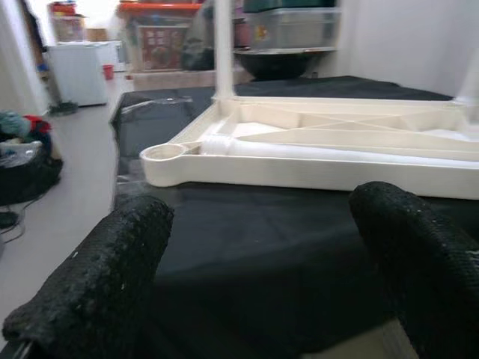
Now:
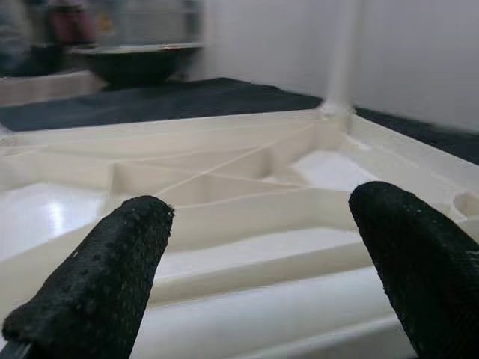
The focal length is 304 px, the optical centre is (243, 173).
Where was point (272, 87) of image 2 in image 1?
[392, 84]
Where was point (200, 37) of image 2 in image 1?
[333, 43]
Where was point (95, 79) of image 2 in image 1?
[246, 74]
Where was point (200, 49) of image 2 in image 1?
[333, 52]
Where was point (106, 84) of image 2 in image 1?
[254, 77]
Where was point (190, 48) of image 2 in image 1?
[324, 51]
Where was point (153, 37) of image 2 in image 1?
[297, 42]
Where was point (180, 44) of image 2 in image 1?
[317, 48]
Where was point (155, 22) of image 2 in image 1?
[300, 30]
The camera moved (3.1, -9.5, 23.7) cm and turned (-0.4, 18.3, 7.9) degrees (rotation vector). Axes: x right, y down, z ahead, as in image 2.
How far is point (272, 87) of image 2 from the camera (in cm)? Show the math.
Same point in image 1: (392, 84)
Lens distortion: small
Corrected for the turn = (392, 84) rotated by (0.4, -18.3, -7.9) degrees = (273, 78)
Parallax in y = 78 - 87 = -9 px, too small to triangulate
Estimated depth ≈ 80.7 cm
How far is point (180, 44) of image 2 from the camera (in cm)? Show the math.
Same point in image 1: (317, 48)
Lens distortion: small
Corrected for the turn = (317, 48) rotated by (0.4, -18.3, -7.9) degrees = (201, 45)
Parallax in x = 201 - 180 = 21 px
Pixels from centre = 201 - 243 = -42 px
Depth = (focal length · move right - pixels from centre · move ahead) / parallax = (304 · 3.1 - (-42) · 23.7) / 21 = (942.4 - (-995.4)) / 21 = 1937.8 / 21 = 92.3 cm
